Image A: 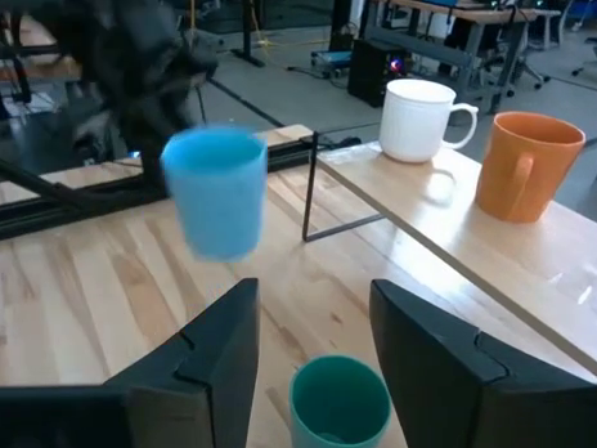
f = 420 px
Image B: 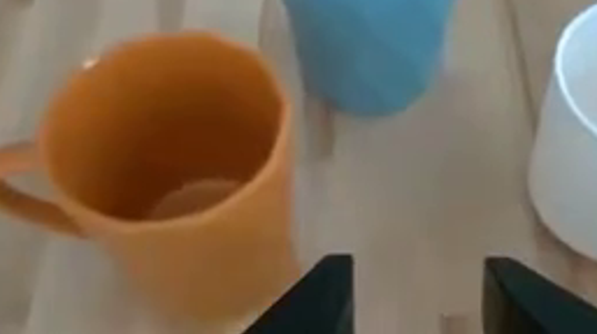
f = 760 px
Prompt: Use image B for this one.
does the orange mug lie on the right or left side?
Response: left

